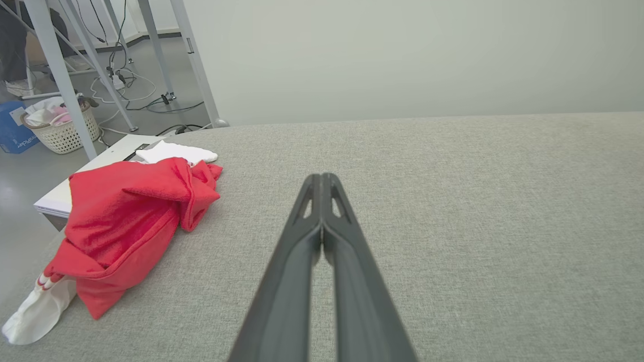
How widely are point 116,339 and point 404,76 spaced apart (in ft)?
2.133

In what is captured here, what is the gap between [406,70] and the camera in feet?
2.006

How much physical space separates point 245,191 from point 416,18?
1.605 feet

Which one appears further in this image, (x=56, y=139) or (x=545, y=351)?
(x=56, y=139)

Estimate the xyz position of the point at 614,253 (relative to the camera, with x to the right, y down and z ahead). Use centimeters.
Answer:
(25.4, 6.4, 24.0)

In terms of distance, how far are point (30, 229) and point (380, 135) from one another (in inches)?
44.53

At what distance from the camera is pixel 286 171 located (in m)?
0.351

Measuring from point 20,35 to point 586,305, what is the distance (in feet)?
8.660

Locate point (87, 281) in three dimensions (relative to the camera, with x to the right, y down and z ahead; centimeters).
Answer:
(-18.5, 8.0, 20.9)

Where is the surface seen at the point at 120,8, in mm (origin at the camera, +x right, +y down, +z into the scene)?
(-1798, -1536, 2230)

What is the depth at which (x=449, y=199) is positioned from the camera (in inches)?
11.67

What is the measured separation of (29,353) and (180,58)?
235.8cm

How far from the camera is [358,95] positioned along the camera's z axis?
66.2 cm

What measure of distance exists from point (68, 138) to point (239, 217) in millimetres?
1277

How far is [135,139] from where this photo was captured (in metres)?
0.843

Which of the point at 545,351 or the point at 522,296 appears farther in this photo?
the point at 522,296

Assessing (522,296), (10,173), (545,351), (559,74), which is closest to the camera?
(545,351)

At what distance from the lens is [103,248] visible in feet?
0.755

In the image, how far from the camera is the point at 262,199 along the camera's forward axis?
0.314 meters

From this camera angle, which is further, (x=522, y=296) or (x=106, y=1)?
(x=106, y=1)

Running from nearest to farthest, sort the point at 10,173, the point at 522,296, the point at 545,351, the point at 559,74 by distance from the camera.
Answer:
the point at 545,351
the point at 522,296
the point at 559,74
the point at 10,173

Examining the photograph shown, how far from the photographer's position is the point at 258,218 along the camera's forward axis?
29.4 cm

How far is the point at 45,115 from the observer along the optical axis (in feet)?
3.345
